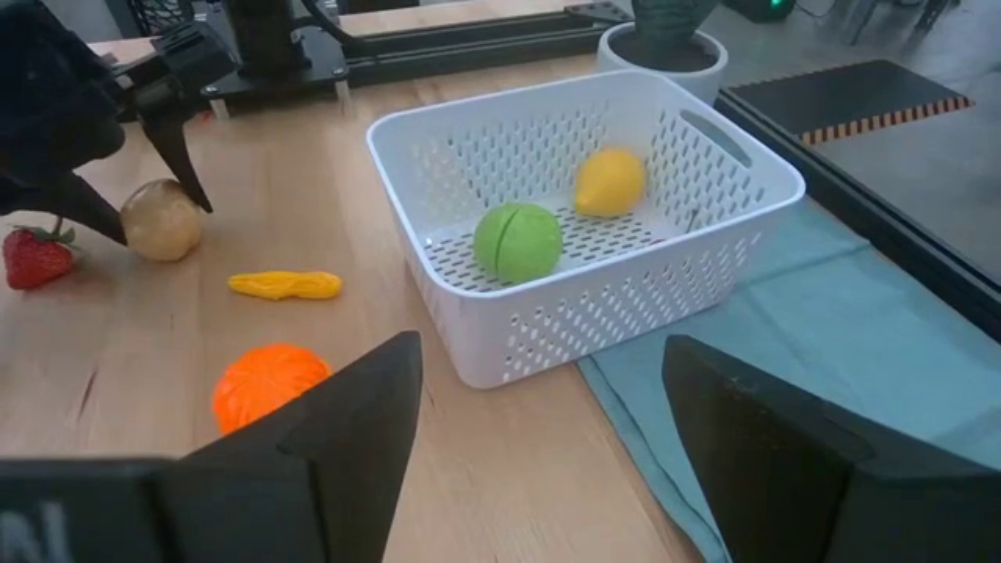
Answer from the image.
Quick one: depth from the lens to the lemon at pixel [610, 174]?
approximately 33.4cm
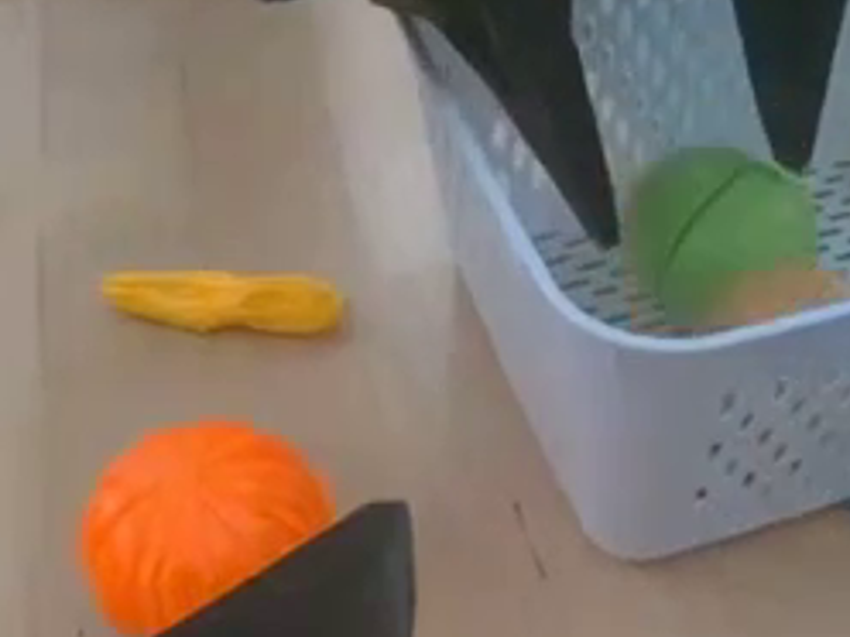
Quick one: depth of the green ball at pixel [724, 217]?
approximately 28.5cm
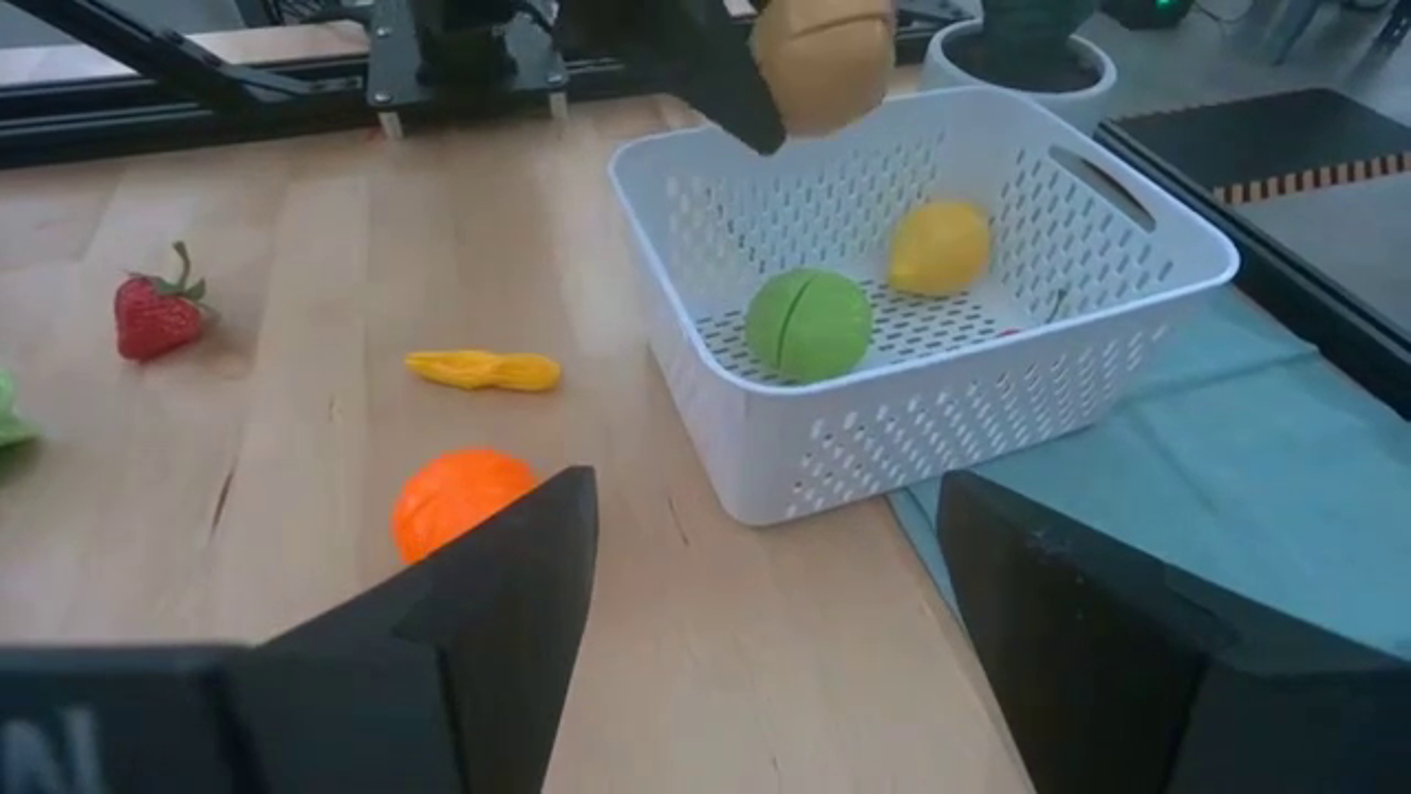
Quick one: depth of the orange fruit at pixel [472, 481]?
approximately 23.6cm
